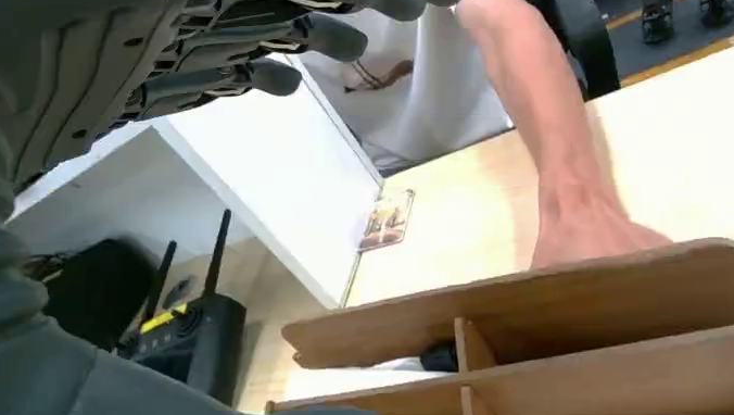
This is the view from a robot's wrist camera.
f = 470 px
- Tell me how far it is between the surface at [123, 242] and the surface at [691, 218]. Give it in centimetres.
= 69.7
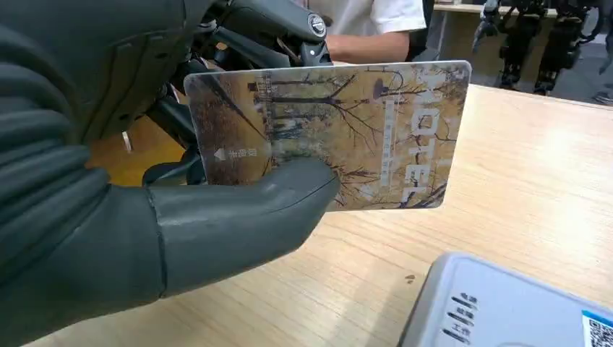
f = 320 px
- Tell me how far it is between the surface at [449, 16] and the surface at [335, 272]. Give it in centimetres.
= 264.1
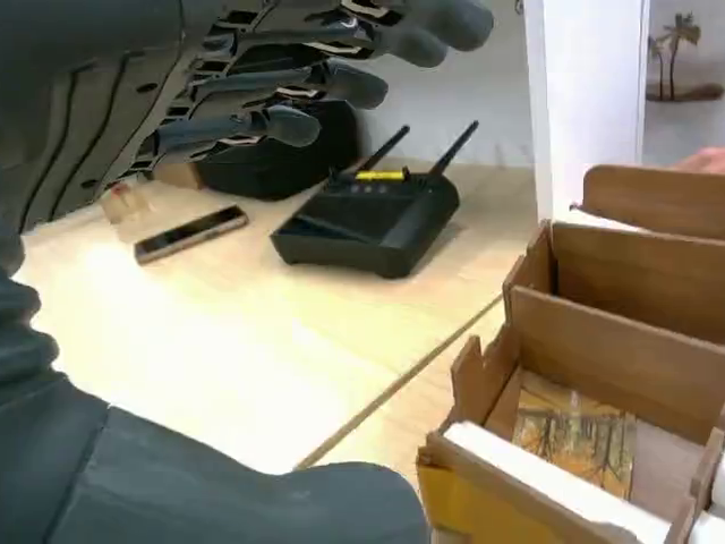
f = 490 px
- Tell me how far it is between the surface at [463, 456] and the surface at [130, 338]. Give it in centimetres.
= 38.7
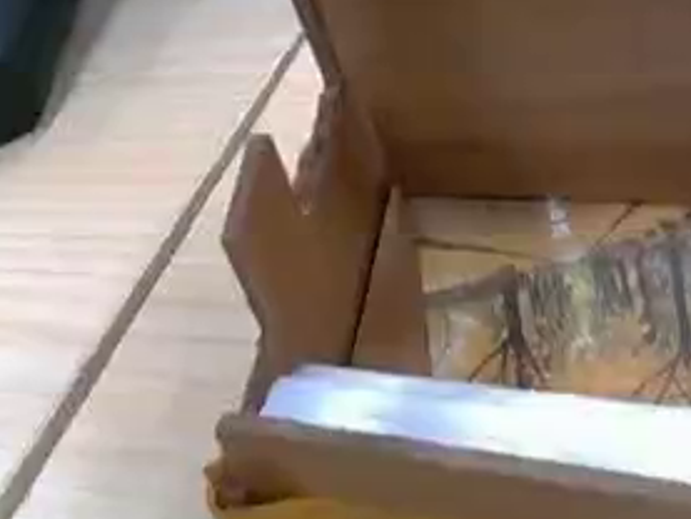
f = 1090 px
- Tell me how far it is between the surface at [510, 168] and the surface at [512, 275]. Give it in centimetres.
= 2.0
